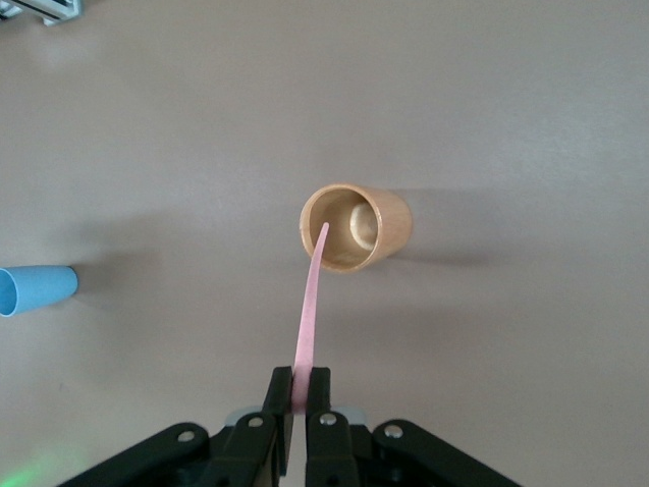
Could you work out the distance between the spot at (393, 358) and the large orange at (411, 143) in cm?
No large orange visible
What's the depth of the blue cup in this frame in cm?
62.2
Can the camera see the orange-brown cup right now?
Yes
